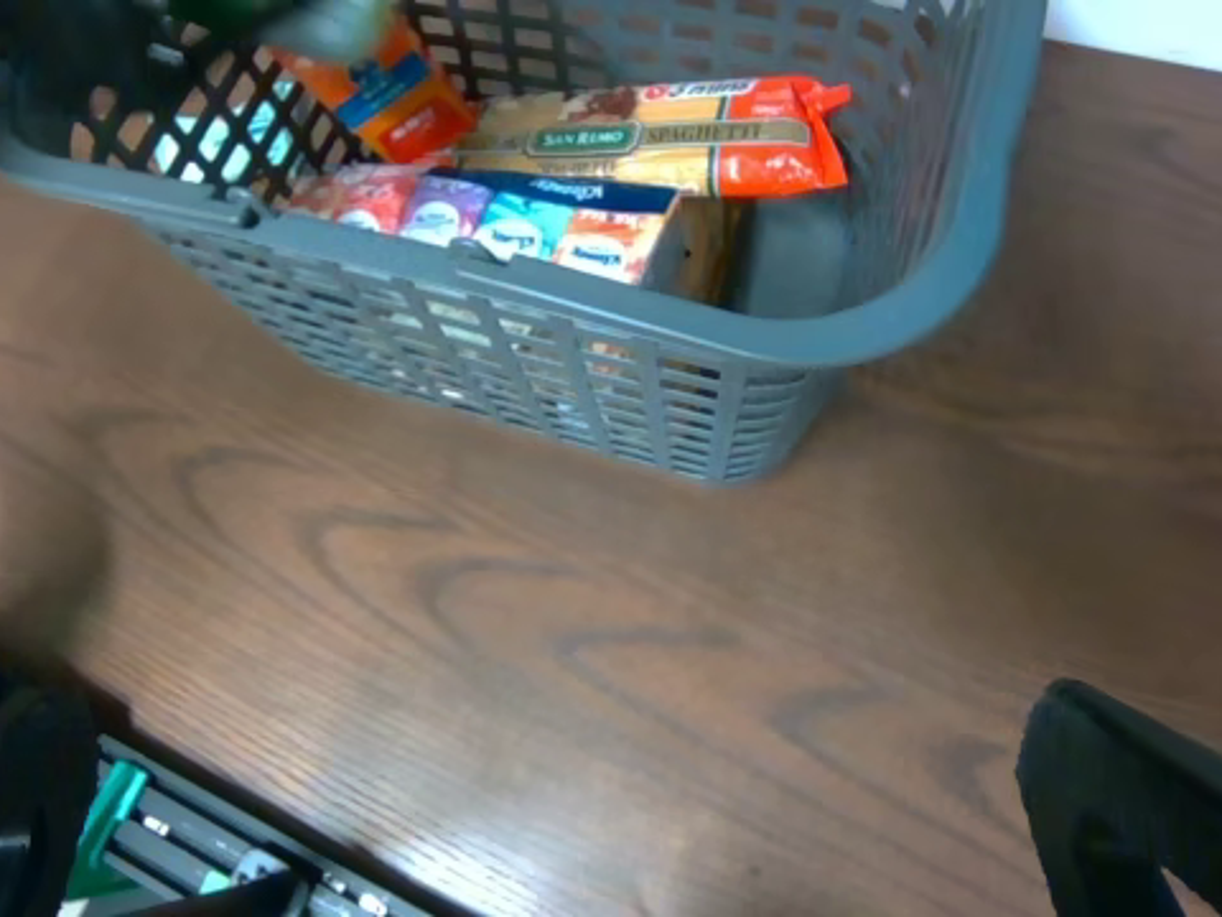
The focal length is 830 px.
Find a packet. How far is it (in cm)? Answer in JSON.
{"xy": [726, 138], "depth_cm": 47.5}
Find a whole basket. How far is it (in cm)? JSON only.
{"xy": [675, 383], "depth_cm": 34.3}
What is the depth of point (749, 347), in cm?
26.7
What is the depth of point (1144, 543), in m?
0.489
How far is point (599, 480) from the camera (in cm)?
55.4
